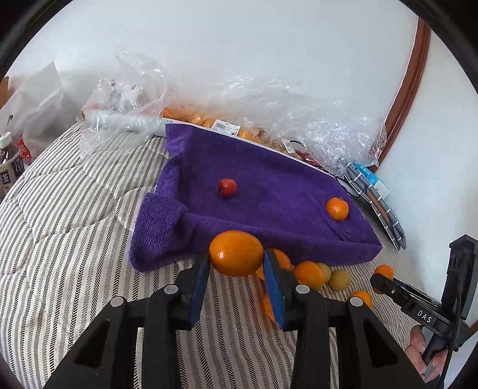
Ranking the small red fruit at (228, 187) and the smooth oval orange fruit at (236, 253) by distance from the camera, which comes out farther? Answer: The small red fruit is deeper.
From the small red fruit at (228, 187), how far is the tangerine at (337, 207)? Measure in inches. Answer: I get 7.6 in.
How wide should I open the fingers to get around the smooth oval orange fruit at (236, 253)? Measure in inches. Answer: Just about 1.4 in.
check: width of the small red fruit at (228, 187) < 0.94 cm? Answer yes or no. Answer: No
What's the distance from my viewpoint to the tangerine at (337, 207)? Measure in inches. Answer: Estimated at 11.0 in.
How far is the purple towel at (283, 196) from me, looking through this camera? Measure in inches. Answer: Roughly 11.0 in.
